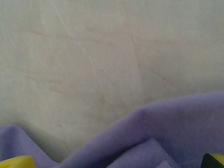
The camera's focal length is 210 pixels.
Forward distance along the gripper's axis, fingertips to the t-shirt located at (x=160, y=156)? About 0.3 inches
Relative to where the hand is now, is the t-shirt located at (x=160, y=156) left or right? Right
